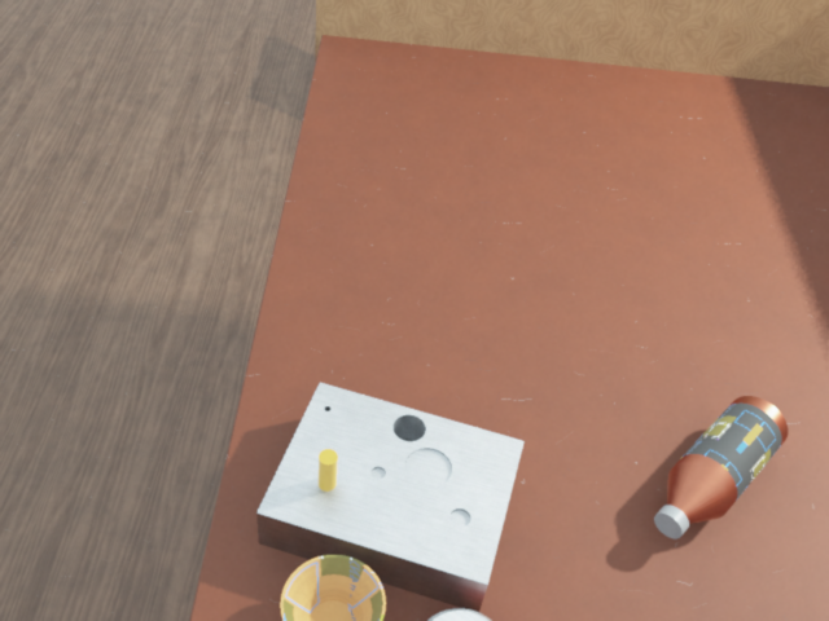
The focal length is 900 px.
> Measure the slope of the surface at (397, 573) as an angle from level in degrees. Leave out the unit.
90
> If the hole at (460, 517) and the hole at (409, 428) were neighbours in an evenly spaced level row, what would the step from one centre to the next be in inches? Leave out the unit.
4
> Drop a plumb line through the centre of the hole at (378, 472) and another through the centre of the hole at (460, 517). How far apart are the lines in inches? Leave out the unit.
3
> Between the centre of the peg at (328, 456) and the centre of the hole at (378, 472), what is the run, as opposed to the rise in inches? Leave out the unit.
2
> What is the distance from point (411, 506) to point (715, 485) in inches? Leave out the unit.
12
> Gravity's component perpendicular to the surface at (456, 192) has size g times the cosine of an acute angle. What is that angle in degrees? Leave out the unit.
0
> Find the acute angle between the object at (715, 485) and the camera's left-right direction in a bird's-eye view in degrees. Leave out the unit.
47
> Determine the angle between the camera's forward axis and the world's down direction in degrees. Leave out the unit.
44
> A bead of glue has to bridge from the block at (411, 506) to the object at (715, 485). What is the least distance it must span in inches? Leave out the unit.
6
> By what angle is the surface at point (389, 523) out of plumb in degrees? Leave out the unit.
90
